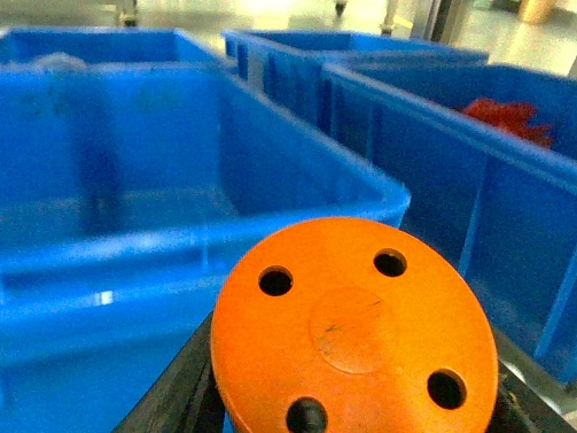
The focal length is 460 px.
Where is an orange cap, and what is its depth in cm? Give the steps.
Location: (355, 353)
Edge pixels: (212, 351), (494, 351)
Size in pixels = 494 − 212 = 282 px
True size ≈ 4.2 cm
Distance = focal length × true size ÷ size in pixels = 460 × 4.2 ÷ 282 = 6.9 cm
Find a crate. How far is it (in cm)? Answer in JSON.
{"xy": [82, 209], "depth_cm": 57.4}
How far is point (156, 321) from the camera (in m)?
0.201
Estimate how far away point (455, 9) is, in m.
0.970
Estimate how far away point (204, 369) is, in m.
0.073
